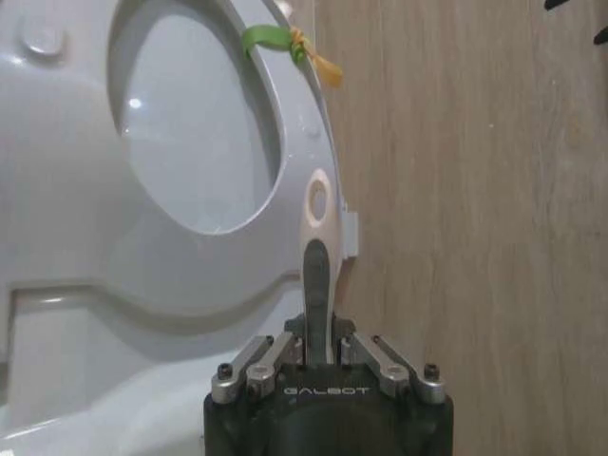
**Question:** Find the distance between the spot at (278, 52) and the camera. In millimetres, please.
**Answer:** Maybe 481 millimetres.

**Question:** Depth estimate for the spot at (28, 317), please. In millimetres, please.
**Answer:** I'd estimate 262 millimetres.

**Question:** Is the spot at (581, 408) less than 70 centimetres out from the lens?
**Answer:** Yes.

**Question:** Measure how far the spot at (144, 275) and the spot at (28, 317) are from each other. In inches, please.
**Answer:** It's about 3.6 inches.

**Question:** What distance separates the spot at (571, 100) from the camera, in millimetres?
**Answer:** Depth: 487 millimetres.

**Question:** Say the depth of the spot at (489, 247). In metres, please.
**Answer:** 0.577 metres.

